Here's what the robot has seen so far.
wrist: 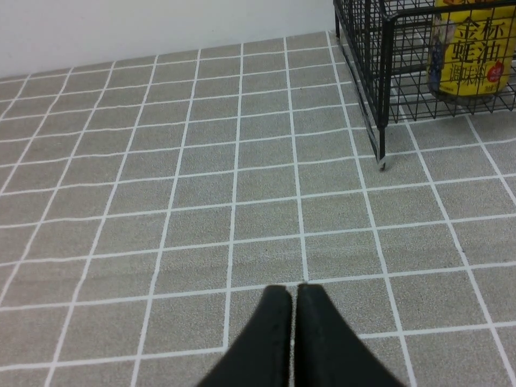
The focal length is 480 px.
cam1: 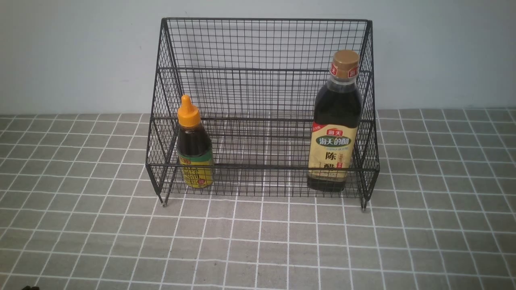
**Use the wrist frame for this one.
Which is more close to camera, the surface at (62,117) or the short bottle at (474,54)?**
the short bottle at (474,54)

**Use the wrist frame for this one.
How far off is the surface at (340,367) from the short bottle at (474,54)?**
approximately 14.2 inches

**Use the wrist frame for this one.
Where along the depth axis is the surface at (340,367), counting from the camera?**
approximately 3.0 inches

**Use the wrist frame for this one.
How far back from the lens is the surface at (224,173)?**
approximately 15.2 inches

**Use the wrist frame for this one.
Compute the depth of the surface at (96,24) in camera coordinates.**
approximately 21.2 inches

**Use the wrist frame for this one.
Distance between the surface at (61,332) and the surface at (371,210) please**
approximately 8.2 inches

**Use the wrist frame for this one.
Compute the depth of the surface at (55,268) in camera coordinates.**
approximately 12.9 inches

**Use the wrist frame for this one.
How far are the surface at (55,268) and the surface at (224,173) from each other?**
approximately 5.4 inches

